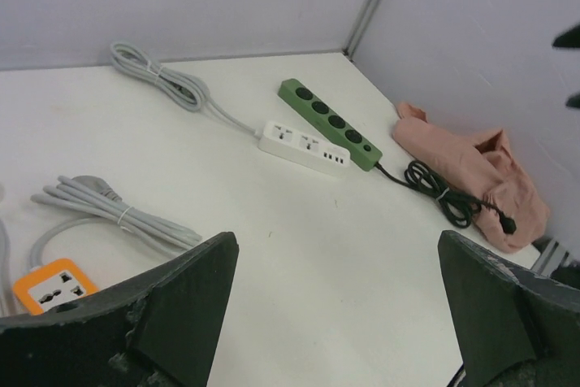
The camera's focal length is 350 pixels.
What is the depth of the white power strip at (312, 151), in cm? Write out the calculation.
True span ≈ 15.7 cm
Endpoints: (262, 133), (349, 165)
Span in the image = √((349 - 262)² + (165 - 133)²) = 93 px
Distance from the camera = focal length · true span / span in the image = 350 · 15.7 / 93 = 59.1 cm
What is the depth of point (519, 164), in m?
0.783
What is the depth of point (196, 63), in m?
0.664
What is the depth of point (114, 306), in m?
0.073
